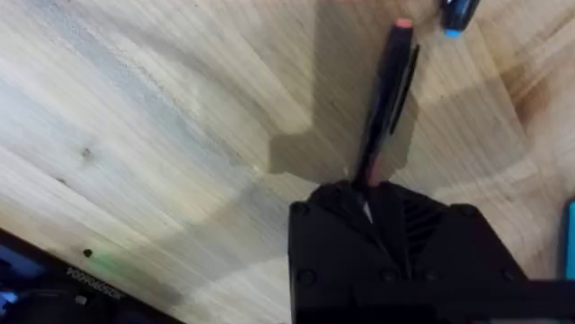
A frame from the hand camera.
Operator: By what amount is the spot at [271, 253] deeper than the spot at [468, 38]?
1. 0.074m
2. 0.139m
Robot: 1.
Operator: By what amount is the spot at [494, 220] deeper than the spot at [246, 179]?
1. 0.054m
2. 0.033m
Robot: 2.
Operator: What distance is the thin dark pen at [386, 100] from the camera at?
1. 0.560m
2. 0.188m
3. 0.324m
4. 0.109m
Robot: 2.
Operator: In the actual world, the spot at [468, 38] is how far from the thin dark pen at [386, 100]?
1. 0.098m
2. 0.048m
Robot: 2.
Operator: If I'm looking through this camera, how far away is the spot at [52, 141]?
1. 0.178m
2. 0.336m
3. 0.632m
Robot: 1.
